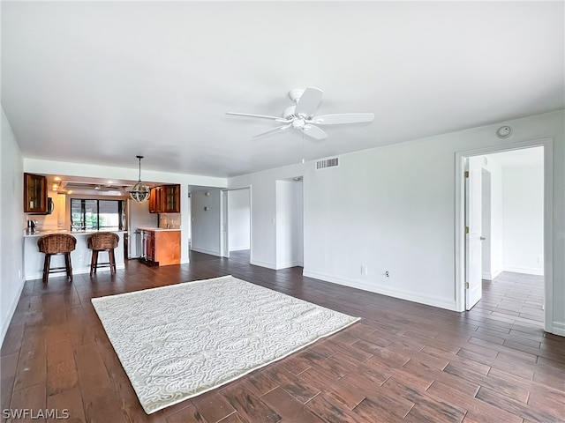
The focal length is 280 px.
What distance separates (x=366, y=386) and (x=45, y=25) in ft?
10.3

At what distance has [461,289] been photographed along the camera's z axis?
362 centimetres

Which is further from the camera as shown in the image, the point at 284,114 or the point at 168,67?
the point at 284,114

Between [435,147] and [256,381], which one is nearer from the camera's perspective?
[256,381]

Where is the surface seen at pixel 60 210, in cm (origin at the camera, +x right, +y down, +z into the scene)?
(-767, -5, 955)

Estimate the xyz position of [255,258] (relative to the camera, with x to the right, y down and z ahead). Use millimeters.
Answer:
(-688, 1208, 7062)

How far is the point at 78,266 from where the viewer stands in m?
5.99

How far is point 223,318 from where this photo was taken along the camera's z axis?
3338 mm

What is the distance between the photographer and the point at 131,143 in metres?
4.09

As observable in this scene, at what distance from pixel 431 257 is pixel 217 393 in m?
3.28

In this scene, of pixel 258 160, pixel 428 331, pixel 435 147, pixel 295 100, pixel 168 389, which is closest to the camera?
pixel 168 389

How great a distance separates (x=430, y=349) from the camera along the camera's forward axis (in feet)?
8.57

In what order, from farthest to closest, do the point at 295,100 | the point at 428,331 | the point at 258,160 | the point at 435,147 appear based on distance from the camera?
the point at 258,160
the point at 435,147
the point at 428,331
the point at 295,100

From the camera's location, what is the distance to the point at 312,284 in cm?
504

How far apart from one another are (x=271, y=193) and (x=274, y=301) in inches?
122

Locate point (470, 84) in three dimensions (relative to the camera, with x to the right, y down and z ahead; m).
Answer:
(1.56, -1.06, 2.30)

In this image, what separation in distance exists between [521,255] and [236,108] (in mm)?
6754

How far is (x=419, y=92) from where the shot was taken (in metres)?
2.47

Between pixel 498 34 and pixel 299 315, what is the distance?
3.13 meters

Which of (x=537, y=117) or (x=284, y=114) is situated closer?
(x=284, y=114)

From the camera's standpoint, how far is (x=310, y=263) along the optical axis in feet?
18.5

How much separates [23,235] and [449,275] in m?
7.28

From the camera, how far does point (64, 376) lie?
2160 mm
